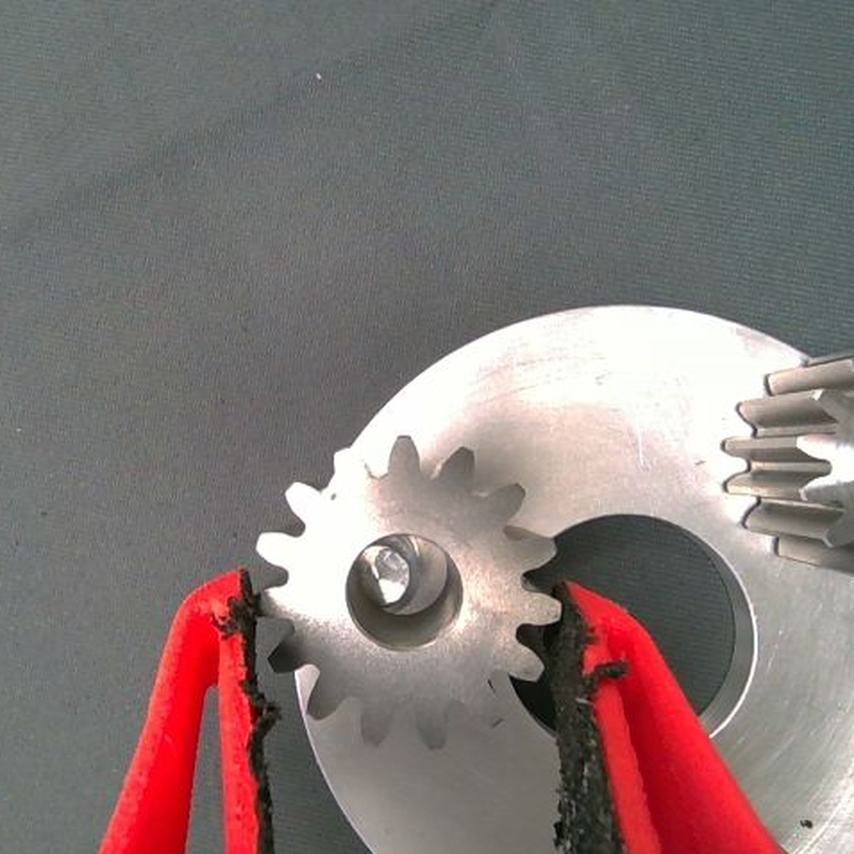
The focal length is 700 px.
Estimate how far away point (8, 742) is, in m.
0.151
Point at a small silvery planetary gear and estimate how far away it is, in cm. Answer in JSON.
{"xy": [406, 599], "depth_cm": 9.8}
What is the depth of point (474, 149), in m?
0.150
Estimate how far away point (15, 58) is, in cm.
15.6
